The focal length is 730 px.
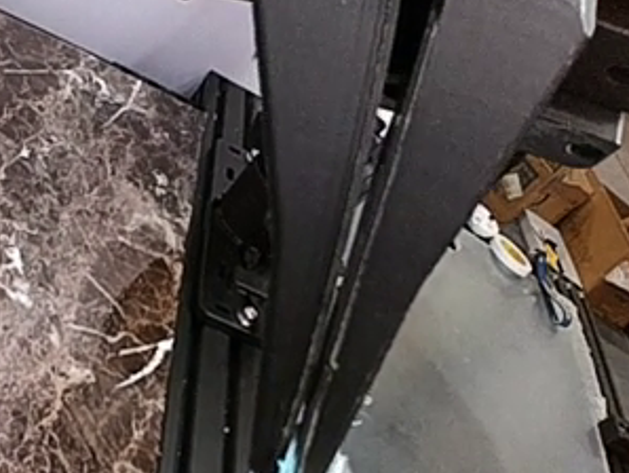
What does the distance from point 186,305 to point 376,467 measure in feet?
0.558

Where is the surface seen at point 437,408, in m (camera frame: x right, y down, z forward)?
(0.101, 0.135, 0.566)

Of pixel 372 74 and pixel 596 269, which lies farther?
pixel 596 269

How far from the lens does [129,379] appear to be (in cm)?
39.9

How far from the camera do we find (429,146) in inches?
3.62

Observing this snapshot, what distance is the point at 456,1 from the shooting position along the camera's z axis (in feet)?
0.294

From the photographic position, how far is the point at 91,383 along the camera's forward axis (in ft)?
1.248

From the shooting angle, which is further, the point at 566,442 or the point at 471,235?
the point at 471,235

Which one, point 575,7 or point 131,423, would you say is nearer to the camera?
point 575,7

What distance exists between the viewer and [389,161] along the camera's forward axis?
0.093 meters

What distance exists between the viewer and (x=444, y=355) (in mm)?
619

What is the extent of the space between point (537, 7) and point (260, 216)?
0.417m

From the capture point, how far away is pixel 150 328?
1.423 feet

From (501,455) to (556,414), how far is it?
0.137 metres

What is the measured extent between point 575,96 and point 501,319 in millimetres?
622

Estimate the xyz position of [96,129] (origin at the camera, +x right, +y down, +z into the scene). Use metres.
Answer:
(-0.163, -0.083, 0.527)

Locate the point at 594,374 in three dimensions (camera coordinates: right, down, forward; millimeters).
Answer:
(336, 154, 809)

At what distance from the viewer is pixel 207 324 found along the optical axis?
0.465 metres

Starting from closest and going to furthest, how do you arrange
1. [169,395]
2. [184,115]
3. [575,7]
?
[575,7]
[169,395]
[184,115]

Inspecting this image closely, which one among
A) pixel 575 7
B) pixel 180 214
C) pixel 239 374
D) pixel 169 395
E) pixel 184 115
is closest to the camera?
pixel 575 7

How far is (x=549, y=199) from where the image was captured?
3.205 metres
